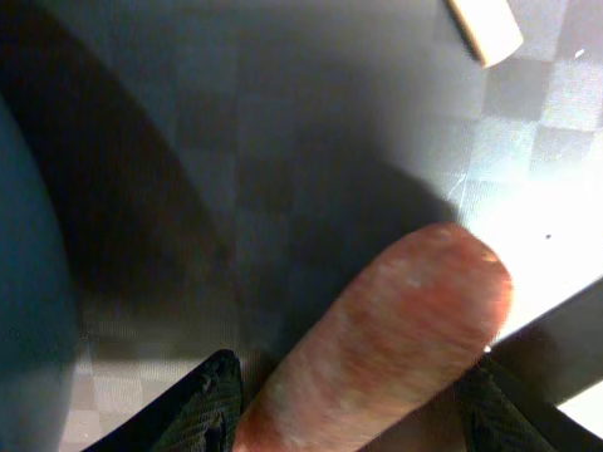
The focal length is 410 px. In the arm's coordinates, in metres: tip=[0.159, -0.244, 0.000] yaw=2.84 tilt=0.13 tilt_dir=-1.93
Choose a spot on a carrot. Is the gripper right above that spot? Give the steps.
Carrot: pixel (406, 330)
Where the gripper would land: (339, 371)
Gap right in the picture ≈ 0.013 m
Gap up in the picture ≈ 0.020 m
Picture right, in the arm's axes = (cos(yaw), sin(yaw)) = (cos(2.84), sin(2.84)) = (-0.955, 0.297)
Picture up, in the arm's axes = (-sin(yaw), cos(yaw)) = (-0.297, -0.955)
Move = gap right * picture right + gap up * picture up = 0.013 * (-0.955, 0.297) + 0.020 * (-0.297, -0.955) = (-0.018, -0.015) m
New position = tip + move = (0.159, -0.244) + (-0.018, -0.015) = (0.141, -0.259) m
Length of the move = sqrt((-0.018)^2 + (-0.015)^2) = 0.023 m
Lined up (within 0.02 m)? 0.023 >= 0.02, so no
